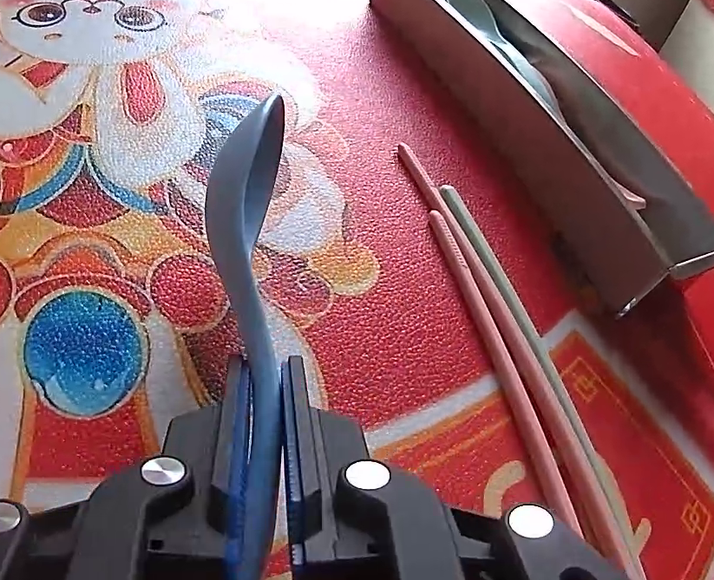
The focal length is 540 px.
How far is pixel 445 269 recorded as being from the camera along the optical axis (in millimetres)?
201

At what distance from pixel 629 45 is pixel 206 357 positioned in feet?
2.26

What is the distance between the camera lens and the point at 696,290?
0.27 m

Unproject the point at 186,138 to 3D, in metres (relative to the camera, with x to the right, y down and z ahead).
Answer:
(-0.065, -0.058, 0.193)

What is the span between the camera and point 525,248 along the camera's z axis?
0.748 feet

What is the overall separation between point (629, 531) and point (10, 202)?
24.1cm

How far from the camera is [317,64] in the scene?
260mm

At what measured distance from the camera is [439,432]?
0.520 ft

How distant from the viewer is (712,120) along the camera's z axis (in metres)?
0.55

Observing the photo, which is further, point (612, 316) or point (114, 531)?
point (612, 316)

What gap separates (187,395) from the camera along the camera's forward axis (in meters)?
0.14

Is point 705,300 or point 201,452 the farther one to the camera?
point 705,300

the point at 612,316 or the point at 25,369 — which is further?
the point at 612,316

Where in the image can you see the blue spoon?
[244, 211]

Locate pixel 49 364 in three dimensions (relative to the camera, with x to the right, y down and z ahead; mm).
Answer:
(-80, 22, 124)

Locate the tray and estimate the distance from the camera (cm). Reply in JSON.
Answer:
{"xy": [570, 141], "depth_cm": 22.3}

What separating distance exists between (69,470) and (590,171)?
0.22 m

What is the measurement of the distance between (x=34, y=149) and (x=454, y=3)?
29.9 centimetres

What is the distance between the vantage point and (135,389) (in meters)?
0.13
